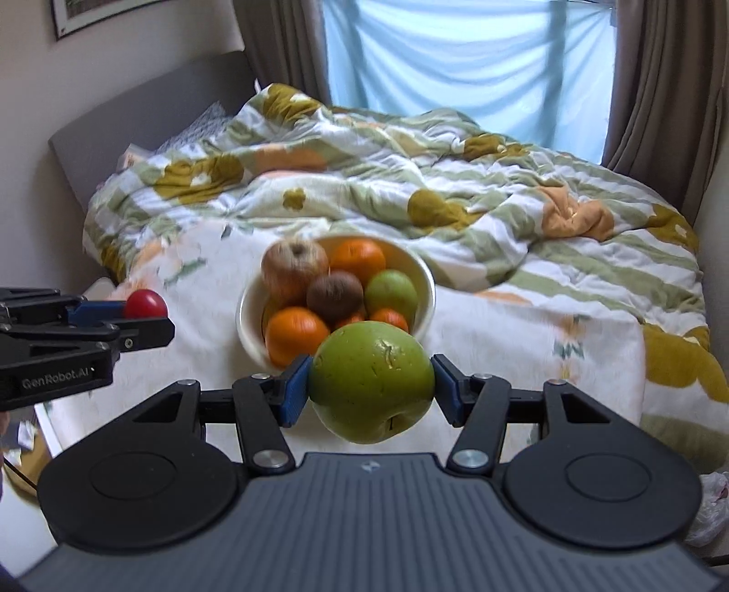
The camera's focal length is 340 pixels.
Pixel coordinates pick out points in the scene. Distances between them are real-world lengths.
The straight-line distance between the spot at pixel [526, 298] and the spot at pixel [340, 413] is 0.51 m.
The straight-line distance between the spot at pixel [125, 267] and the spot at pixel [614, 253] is 1.29 m.
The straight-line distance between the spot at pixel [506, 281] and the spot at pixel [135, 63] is 1.59 m.
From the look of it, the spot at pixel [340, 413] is 0.11 m from the camera.
